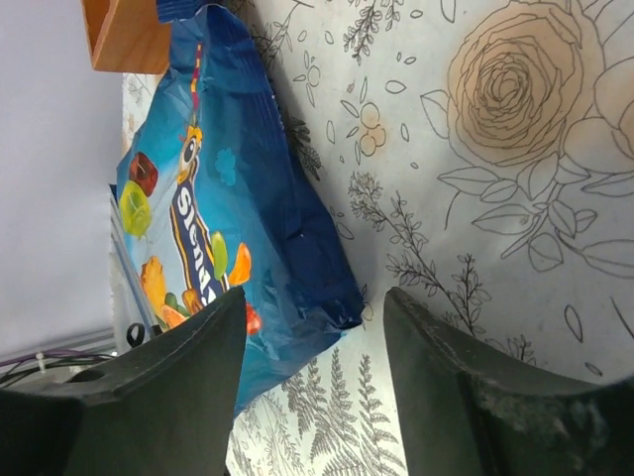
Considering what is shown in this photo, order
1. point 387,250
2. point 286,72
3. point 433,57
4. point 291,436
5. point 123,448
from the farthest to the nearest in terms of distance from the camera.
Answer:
point 291,436 → point 286,72 → point 387,250 → point 433,57 → point 123,448

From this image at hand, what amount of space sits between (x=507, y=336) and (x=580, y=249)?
3.2cm

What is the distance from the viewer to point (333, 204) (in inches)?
6.79

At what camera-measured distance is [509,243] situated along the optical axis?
11.3cm

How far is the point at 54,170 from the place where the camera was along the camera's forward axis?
49.3 cm

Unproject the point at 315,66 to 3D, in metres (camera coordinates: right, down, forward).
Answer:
(-0.001, -0.067, 0.169)

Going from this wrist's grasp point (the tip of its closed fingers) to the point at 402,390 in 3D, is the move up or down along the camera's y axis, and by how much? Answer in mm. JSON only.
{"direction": "down", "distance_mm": 22}

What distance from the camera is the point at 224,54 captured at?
0.611ft

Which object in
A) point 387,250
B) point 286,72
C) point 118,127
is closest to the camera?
point 387,250

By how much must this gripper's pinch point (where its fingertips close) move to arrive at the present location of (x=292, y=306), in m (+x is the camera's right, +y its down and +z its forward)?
(-0.008, 0.004, -0.001)

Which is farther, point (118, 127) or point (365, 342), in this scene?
point (118, 127)

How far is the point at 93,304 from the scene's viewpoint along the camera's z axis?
2.174 ft

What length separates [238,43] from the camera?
0.187 meters

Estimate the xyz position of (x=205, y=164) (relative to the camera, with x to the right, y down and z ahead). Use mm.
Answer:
(-46, -30, 176)

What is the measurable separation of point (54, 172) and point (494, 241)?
524 millimetres

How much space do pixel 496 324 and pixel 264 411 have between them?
0.181m

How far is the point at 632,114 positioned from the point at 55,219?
59.6 centimetres

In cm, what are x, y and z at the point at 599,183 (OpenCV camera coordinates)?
(6.2, -1.2, 9.3)

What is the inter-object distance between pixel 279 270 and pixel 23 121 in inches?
17.09

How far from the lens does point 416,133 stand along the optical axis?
13.3 cm

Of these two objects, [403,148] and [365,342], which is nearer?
[403,148]

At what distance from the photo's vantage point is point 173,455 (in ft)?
0.249

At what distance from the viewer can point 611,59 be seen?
88mm

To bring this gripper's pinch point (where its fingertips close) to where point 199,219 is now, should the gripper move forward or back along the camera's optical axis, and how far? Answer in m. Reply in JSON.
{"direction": "forward", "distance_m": 0.034}

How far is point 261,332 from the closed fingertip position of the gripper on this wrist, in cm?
3.2
